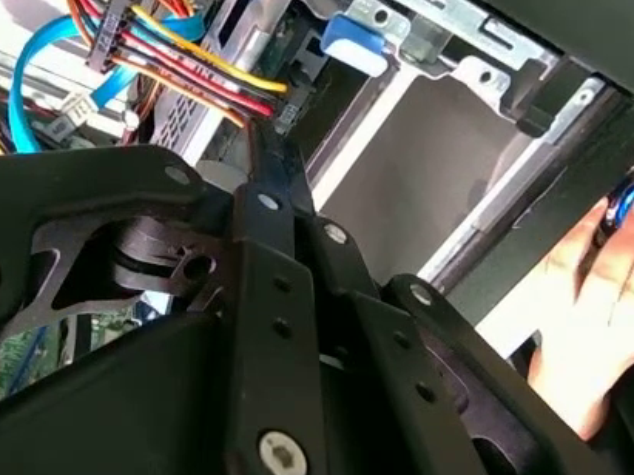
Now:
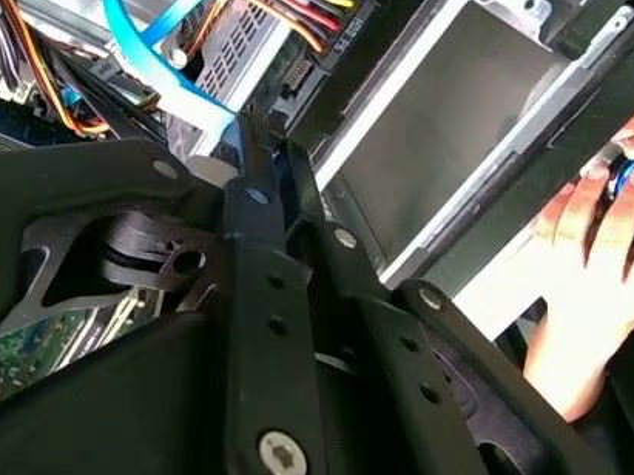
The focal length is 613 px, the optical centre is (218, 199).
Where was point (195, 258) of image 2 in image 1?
moved
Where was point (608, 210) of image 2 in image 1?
[609, 238]
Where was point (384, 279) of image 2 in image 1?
hidden
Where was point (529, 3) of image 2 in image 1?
[486, 76]
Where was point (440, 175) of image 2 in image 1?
[410, 238]
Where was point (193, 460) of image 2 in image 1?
on the gripper
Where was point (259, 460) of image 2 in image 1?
on the gripper
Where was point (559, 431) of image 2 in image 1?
on the gripper
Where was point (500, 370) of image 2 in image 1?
on the gripper
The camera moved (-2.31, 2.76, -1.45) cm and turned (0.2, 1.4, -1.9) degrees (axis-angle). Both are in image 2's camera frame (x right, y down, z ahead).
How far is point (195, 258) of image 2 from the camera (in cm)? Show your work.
In image 1: it moved, so can't triangulate
Depth by eye ≈ 11.4 cm
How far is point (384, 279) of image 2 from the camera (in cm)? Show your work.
In image 1: hidden, so can't triangulate
Depth by eye ≈ 22.0 cm
